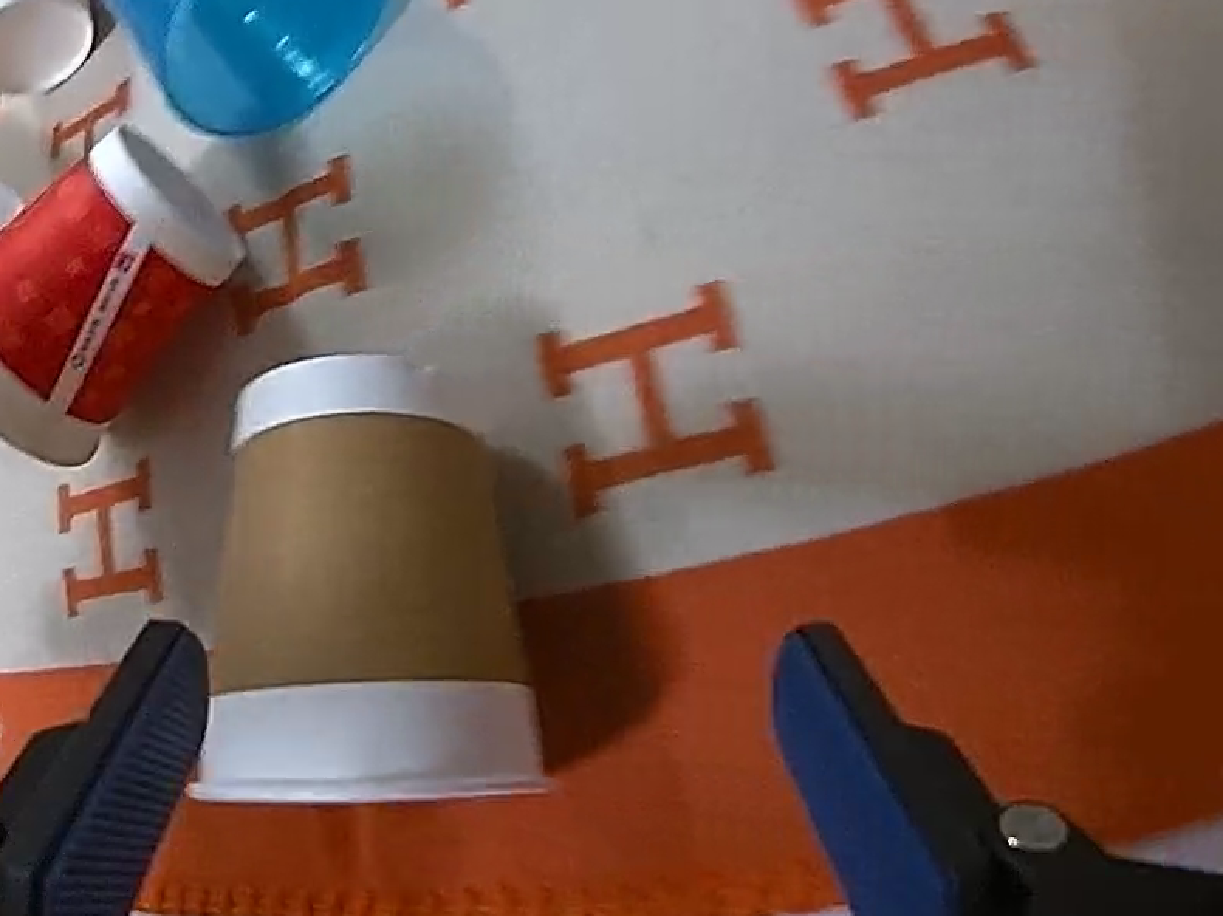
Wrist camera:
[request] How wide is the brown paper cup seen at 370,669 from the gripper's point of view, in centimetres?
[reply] Around 5.3 centimeters, I'd say.
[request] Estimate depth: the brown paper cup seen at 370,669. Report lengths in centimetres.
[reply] It's about 15.2 centimeters away.
